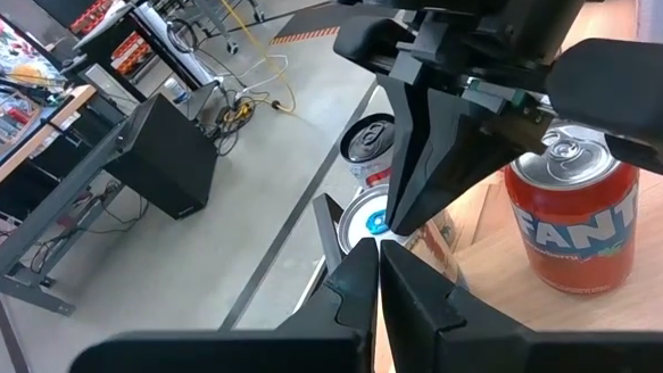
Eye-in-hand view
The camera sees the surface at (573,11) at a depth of 0.14 meters.
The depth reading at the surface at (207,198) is 2.39 meters.
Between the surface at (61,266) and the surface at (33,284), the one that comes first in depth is the surface at (33,284).
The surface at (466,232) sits 0.37 meters from the camera.
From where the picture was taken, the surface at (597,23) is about 0.46 meters away.
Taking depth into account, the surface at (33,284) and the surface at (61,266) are 0.51 meters apart.
